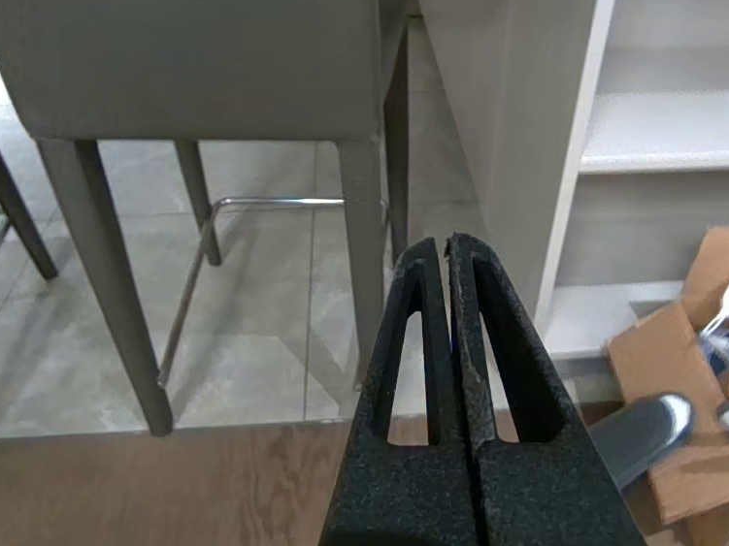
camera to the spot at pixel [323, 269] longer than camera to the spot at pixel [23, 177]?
Nope
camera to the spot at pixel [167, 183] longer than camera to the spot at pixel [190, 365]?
Yep
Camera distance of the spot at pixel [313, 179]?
Looks like 150 centimeters.
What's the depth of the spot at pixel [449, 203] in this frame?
Maybe 140 centimeters.
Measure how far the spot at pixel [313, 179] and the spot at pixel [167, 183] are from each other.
About 34 centimeters.
